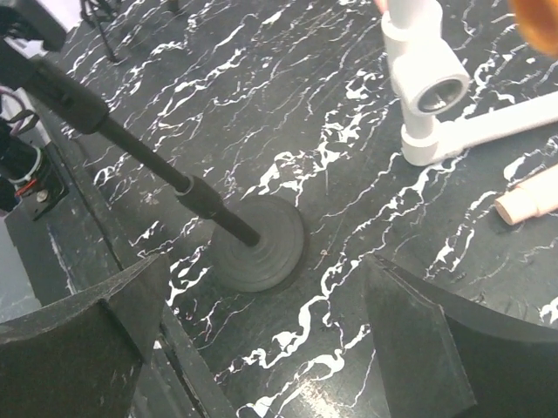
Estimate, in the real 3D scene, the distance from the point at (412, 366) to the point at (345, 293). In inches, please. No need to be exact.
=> 10
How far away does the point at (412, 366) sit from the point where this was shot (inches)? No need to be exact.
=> 4
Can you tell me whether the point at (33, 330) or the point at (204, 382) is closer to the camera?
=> point at (33, 330)
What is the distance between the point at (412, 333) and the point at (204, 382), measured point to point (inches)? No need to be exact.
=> 13
